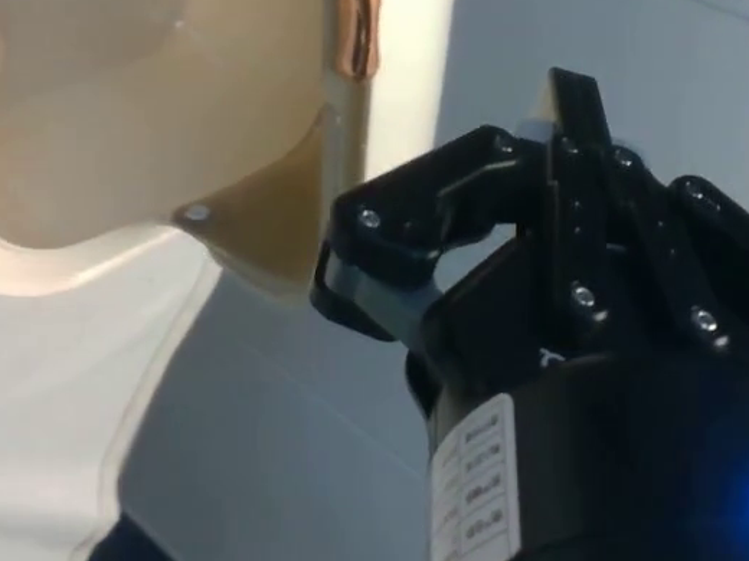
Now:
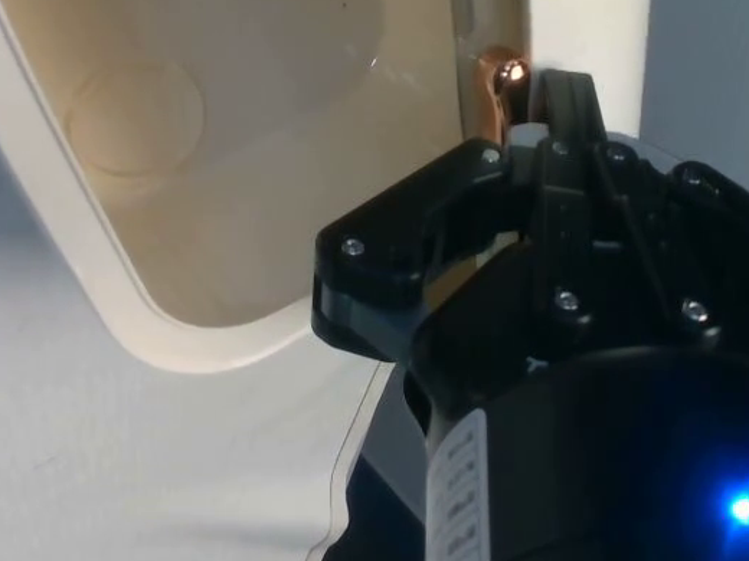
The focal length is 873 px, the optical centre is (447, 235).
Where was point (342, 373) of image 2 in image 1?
[123, 353]
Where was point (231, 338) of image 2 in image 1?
[51, 262]
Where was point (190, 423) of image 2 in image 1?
out of view
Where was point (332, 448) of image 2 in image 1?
[105, 435]
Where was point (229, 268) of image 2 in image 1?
[39, 207]
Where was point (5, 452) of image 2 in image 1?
out of view
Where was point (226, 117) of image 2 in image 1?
[35, 66]
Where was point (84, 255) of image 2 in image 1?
out of view
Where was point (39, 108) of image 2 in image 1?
out of view
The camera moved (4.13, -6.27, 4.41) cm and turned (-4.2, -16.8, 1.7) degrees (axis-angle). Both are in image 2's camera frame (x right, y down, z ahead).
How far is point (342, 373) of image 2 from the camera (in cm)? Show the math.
In image 1: (123, 353)
Lens distortion: small
Corrected for the turn = (123, 353) rotated by (4.2, 16.8, -1.7) degrees = (396, 288)
Shift in y = 288 - 373 = -85 px
Pixels from centre = 288 - 235 = 53 px
Depth = (focal length * move down - pixels from centre * move ahead) / shift = (873 * (-6.27) - 53 * 4.41) / (-85) = (-5473.71 - 233.73) / (-85) = -5707.44 / (-85) = 67.1 cm
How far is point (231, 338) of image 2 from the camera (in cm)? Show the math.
In image 1: (51, 262)
Lens distortion: small
Corrected for the turn = (51, 262) rotated by (4.2, 16.8, -1.7) degrees = (331, 205)
Shift in y = 205 - 338 = -133 px
Pixels from centre = 205 - 235 = -30 px
Depth = (focal length * move down - pixels from centre * move ahead) / shift = (873 * (-6.27) - (-30) * 4.41) / (-133) = (-5473.71 - (-132.3)) / (-133) = -5341.41 / (-133) = 40.2 cm
